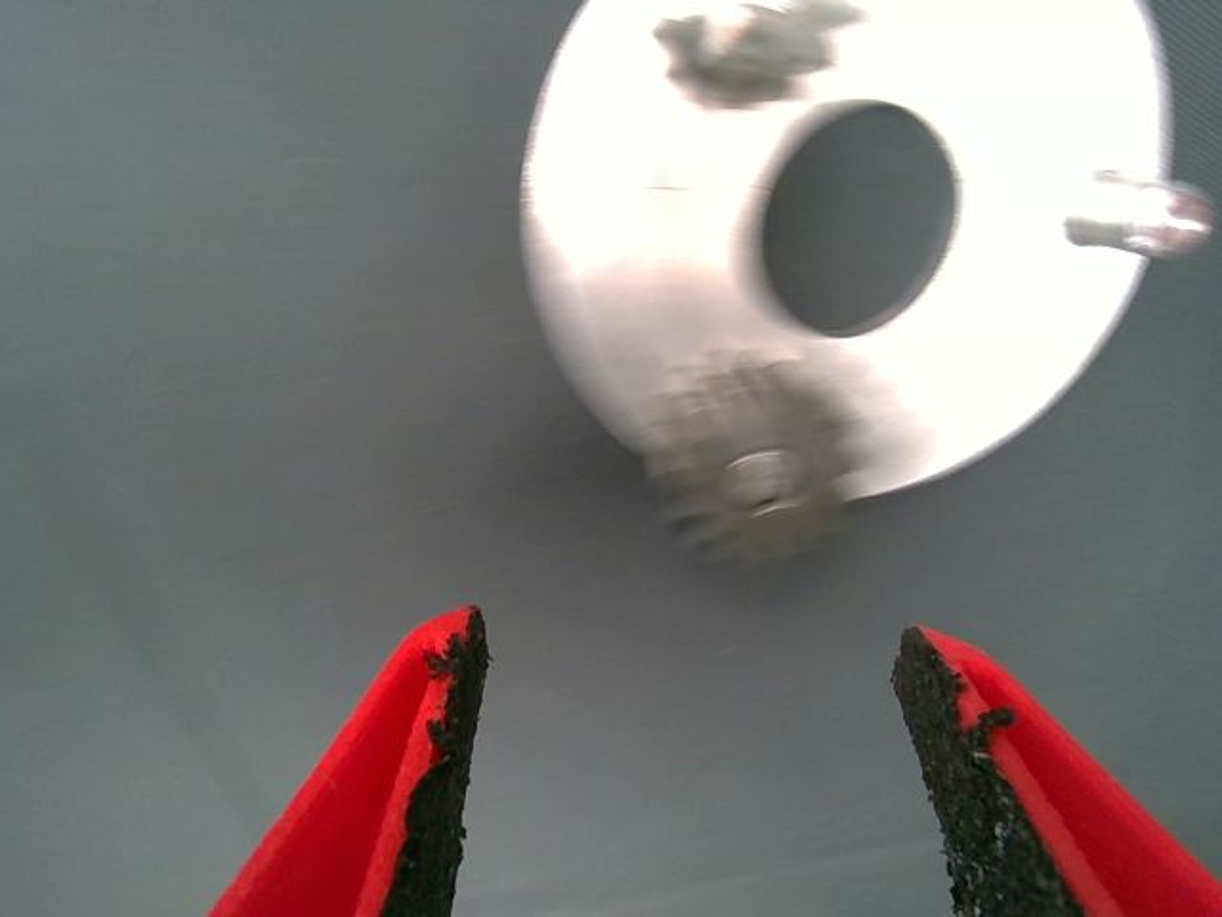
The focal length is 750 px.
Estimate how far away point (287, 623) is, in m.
0.205
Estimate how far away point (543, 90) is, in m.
0.155
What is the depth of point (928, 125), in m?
0.161
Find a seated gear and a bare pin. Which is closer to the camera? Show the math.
Seated gear: at (753, 469), depth: about 18.7 cm
Bare pin: at (1146, 211), depth: about 16.4 cm
Comparison: 16.4 < 18.7
Closer to the camera: bare pin
